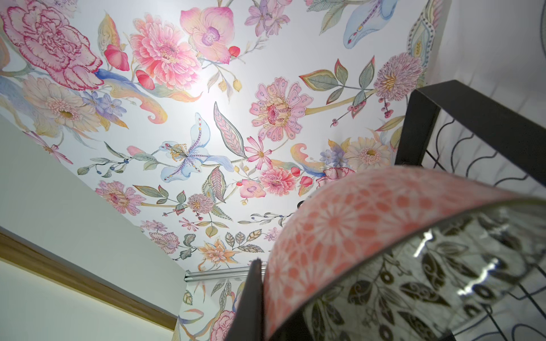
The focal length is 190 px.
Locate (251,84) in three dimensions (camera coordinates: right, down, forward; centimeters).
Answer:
(-3.0, -15.9, 41.5)

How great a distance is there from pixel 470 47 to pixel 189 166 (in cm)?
60.9

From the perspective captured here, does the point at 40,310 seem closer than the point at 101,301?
Yes

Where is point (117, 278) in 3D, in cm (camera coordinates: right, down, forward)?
(-127.4, 93.6, 164.8)

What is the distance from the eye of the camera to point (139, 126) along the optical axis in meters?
0.482

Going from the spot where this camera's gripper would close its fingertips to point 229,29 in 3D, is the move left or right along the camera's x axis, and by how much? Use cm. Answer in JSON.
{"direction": "left", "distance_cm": 6.5}

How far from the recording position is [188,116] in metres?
0.463

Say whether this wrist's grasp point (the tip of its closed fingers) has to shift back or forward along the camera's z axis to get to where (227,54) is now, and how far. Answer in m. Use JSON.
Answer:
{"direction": "forward", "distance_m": 0.285}

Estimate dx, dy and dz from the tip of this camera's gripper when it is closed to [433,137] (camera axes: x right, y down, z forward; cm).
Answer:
(28.7, -8.9, 23.0)

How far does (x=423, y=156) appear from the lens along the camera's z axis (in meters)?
0.360

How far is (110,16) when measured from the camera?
340 millimetres

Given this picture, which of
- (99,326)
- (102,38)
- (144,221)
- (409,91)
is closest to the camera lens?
(102,38)

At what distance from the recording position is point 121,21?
0.345m

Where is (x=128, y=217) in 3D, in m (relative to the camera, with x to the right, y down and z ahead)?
(-0.516, 0.195, 0.718)

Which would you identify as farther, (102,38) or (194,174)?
(194,174)

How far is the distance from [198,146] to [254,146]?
152mm

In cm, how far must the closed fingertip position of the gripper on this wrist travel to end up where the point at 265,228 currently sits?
68.5

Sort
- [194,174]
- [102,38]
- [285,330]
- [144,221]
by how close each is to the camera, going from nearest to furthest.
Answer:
[285,330], [102,38], [194,174], [144,221]

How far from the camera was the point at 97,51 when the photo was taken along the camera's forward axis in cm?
37.5

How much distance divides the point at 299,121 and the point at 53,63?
1.747 ft

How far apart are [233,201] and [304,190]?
0.244 m

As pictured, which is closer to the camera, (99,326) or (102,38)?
(102,38)

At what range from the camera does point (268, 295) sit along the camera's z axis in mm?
69

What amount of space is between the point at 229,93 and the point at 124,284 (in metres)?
2.066

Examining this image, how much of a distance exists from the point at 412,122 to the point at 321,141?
0.684 ft

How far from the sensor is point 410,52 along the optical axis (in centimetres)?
36.6

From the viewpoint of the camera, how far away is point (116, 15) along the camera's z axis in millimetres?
339
